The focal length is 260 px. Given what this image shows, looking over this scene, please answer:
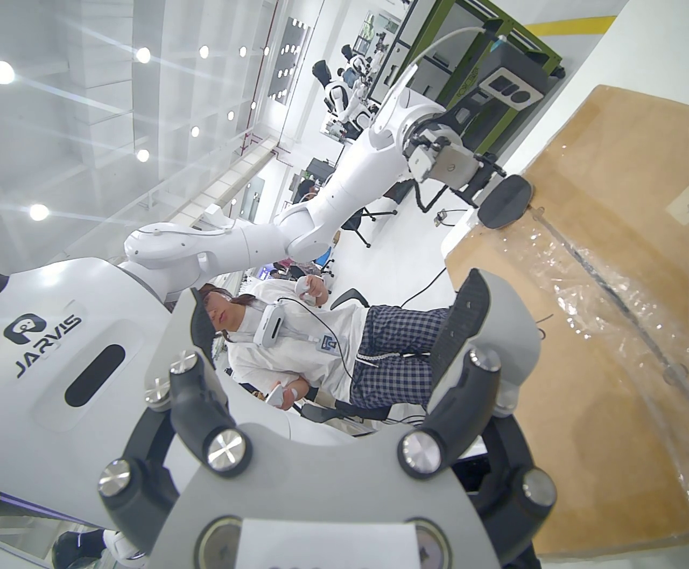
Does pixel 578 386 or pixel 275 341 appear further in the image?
pixel 275 341

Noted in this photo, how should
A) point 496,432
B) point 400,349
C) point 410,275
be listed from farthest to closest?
1. point 410,275
2. point 400,349
3. point 496,432

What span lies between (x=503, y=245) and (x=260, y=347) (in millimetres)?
884

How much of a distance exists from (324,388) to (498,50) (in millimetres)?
1014

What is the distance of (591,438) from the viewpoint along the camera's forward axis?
14.2cm

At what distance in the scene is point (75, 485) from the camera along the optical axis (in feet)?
0.730

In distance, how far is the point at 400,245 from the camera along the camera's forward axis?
7.625 feet

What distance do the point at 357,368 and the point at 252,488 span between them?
0.924m

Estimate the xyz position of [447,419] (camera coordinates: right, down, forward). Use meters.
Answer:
(0.029, 0.036, 0.063)

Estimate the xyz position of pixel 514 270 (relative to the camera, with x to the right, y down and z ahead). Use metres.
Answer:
(0.178, -0.006, 0.246)

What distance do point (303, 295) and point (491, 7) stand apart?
1.659 m

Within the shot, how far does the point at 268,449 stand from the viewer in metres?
0.056

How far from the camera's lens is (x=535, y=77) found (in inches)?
9.45

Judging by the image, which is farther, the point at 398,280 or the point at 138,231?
the point at 398,280

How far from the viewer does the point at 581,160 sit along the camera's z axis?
0.209 metres

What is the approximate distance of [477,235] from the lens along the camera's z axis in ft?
1.030

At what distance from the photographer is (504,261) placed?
262 mm

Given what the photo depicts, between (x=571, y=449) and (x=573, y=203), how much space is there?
19.0 centimetres

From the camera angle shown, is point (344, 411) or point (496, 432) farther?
point (344, 411)

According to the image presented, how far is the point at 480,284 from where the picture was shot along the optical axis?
9.1cm

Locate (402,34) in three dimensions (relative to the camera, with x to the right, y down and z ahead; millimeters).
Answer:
(417, -1456, 1439)

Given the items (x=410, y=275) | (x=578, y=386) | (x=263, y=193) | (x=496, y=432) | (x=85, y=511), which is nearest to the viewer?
(x=496, y=432)

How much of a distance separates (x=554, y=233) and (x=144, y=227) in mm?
590
